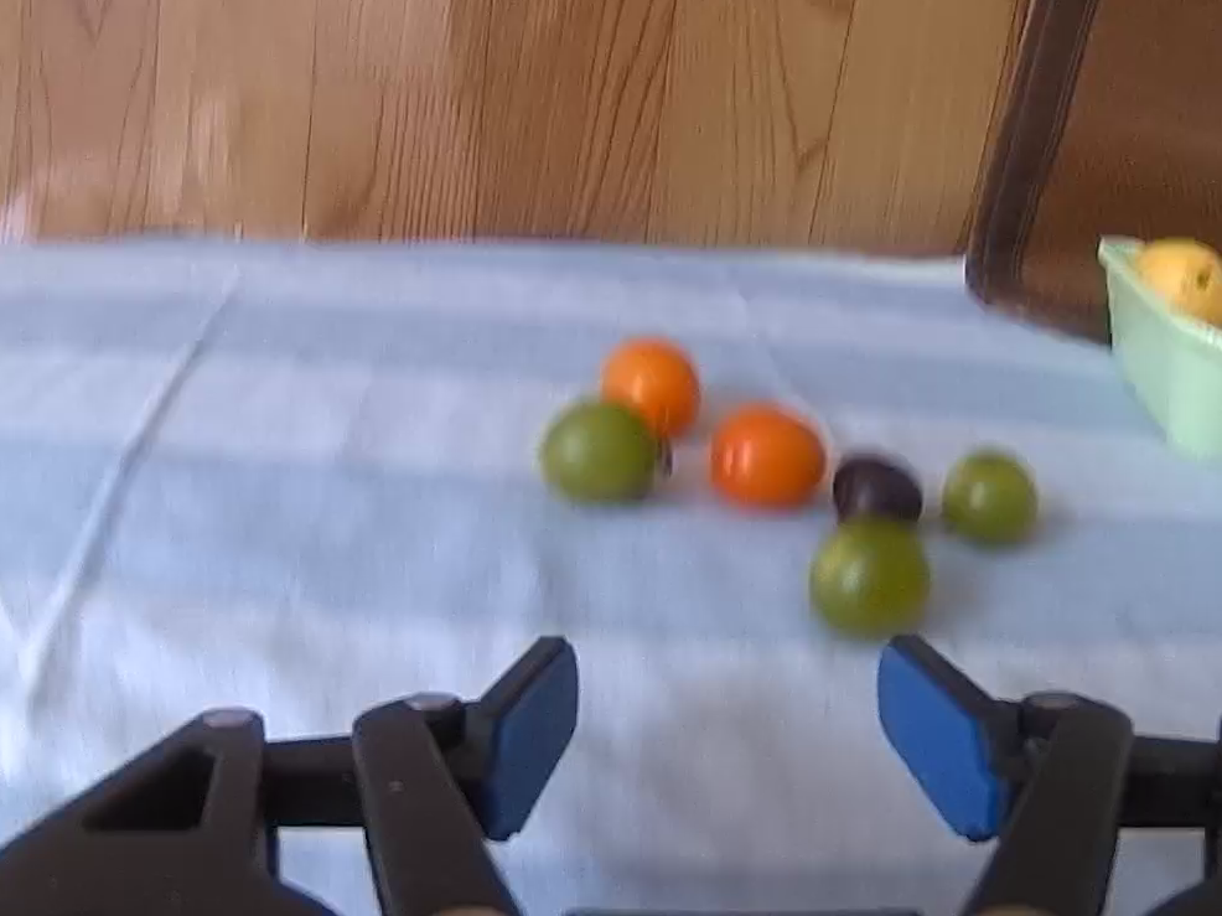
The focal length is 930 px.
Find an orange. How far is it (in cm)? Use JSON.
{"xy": [667, 369], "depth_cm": 28.0}
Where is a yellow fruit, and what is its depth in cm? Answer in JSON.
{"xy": [1176, 269], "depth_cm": 40.3}
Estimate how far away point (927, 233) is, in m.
0.51
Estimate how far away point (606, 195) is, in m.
0.46
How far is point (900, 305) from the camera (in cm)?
45.8
